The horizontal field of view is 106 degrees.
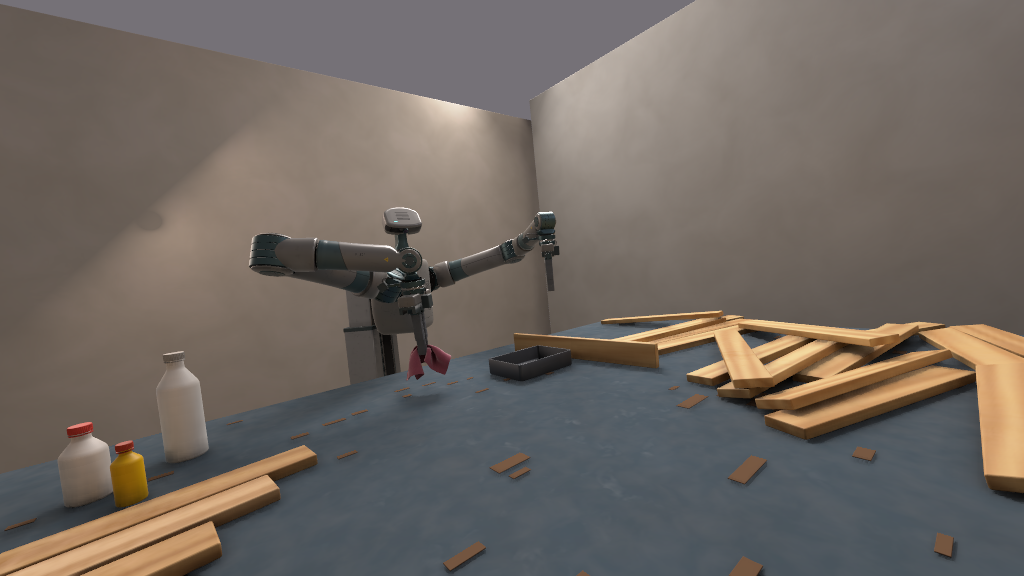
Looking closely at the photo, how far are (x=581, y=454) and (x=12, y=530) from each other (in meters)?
0.894

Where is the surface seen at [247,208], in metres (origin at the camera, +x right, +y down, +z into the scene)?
(-1.553, -0.467, 2.293)

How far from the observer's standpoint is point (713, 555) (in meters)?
0.417

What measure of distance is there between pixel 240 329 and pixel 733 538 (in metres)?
2.572

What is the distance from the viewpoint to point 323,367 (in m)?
2.530

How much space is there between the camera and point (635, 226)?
9.247 feet

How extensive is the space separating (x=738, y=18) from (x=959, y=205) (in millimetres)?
1418

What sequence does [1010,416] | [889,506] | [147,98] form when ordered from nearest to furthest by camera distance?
[889,506]
[1010,416]
[147,98]

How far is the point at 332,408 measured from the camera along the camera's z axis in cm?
104.9

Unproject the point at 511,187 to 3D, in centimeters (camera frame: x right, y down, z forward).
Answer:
(-0.5, -91.5, 355.7)

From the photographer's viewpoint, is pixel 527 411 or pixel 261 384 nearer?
pixel 527 411

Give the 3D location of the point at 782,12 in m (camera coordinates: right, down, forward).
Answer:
(1.401, -1.427, 2.023)

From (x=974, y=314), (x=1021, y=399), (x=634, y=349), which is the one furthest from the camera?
(x=974, y=314)

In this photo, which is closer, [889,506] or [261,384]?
[889,506]

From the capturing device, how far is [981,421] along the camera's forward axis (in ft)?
1.931

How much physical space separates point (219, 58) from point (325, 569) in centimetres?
281.5

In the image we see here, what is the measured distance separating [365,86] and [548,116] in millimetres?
1477

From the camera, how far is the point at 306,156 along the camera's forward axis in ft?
8.193

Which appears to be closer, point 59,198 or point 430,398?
point 430,398

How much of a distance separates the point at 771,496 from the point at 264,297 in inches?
101.84

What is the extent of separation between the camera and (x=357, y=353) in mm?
1560

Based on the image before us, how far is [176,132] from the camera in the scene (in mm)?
2101

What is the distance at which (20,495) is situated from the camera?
0.717 meters
